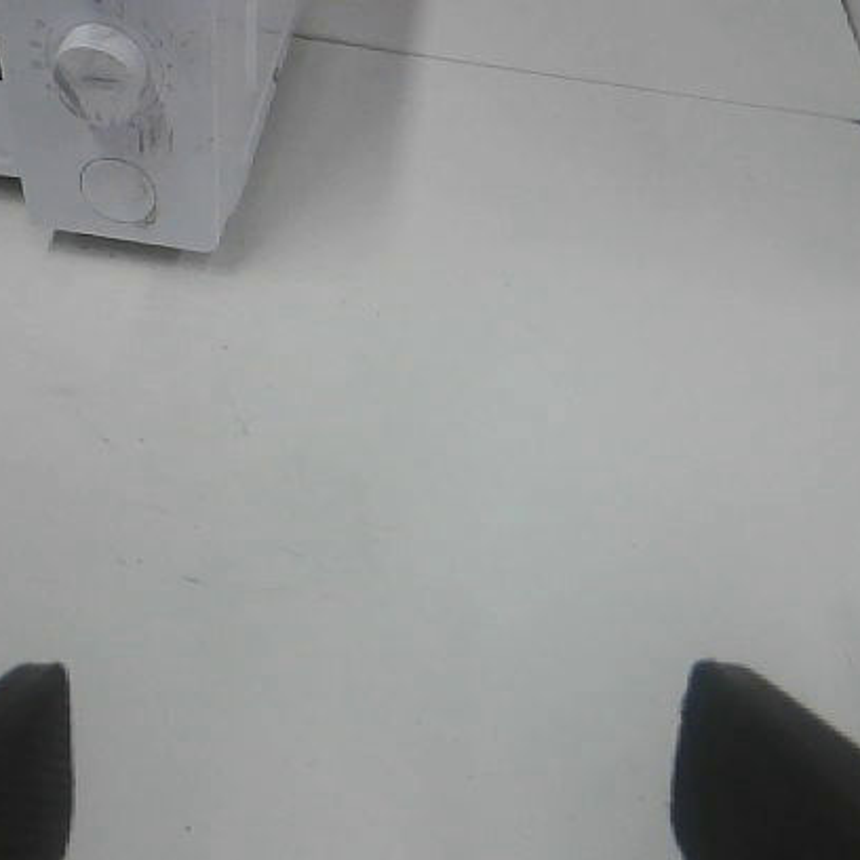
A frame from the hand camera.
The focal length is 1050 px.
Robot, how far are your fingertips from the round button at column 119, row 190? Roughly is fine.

17 in

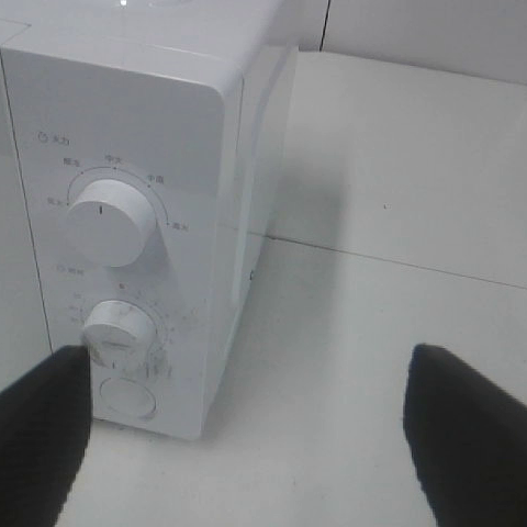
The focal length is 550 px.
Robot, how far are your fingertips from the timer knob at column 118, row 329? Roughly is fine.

7 in

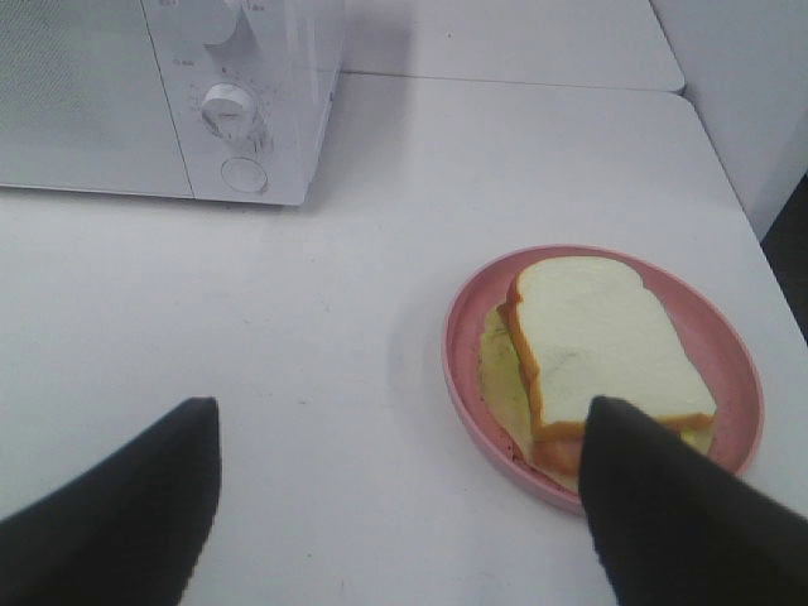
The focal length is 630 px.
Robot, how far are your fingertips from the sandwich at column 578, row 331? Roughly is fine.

12 in

